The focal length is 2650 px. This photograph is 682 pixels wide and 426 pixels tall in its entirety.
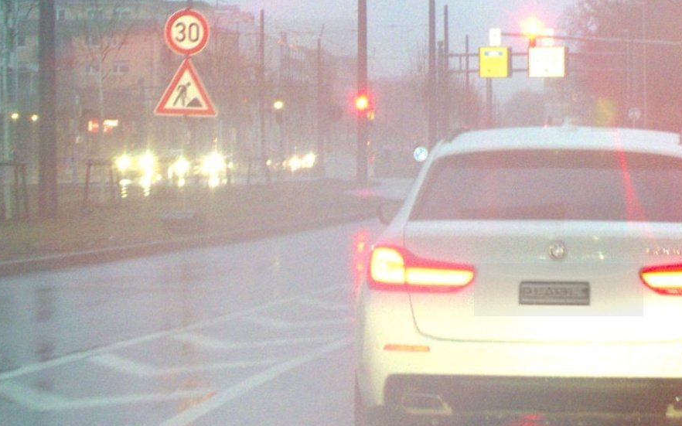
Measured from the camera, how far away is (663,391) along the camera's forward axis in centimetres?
1029

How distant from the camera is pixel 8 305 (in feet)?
111

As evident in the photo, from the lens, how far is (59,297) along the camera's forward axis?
34.0 m

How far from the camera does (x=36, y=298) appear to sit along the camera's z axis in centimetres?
3385
